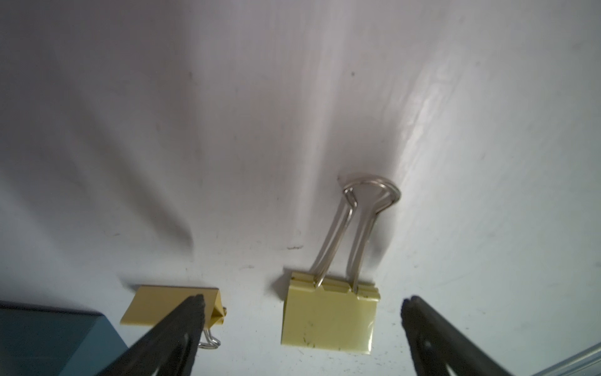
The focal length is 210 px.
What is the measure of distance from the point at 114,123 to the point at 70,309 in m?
0.17

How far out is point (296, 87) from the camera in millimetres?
68

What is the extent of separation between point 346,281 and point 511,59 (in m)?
0.11

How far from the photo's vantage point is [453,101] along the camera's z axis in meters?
0.07

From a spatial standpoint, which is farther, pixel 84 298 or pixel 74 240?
pixel 84 298

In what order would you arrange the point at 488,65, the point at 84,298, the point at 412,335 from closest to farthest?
the point at 488,65, the point at 412,335, the point at 84,298

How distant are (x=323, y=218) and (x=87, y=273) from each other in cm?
15.0

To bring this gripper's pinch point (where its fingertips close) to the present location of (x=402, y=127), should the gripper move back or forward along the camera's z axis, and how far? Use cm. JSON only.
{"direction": "back", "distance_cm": 2.2}

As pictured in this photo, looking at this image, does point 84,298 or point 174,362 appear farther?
point 84,298

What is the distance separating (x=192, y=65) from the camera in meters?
0.07

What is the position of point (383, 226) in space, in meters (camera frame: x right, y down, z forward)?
(0.039, 0.018, 0.099)

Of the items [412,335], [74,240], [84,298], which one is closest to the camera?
[412,335]

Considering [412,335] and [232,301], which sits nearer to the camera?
[412,335]

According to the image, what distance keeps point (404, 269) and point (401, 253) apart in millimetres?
14

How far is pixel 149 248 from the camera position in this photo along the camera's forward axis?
114 millimetres

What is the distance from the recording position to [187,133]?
78 mm

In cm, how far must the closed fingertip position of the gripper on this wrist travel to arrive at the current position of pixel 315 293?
2.4

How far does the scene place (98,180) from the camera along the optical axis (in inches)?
3.57

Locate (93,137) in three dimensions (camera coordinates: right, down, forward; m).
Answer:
(-0.079, -0.017, 0.080)

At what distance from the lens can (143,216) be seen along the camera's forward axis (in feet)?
0.33

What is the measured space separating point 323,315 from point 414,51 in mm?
119

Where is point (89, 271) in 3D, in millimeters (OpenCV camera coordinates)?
(-130, 49, 128)

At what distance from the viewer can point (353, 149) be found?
0.08 metres

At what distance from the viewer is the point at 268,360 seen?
194 mm

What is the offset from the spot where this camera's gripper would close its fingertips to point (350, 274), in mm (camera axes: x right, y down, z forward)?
(27, -4, 24)

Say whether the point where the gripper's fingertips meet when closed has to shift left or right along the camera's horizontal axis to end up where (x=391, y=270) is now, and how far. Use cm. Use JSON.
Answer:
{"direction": "right", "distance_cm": 4.9}

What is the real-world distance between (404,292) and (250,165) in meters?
0.12
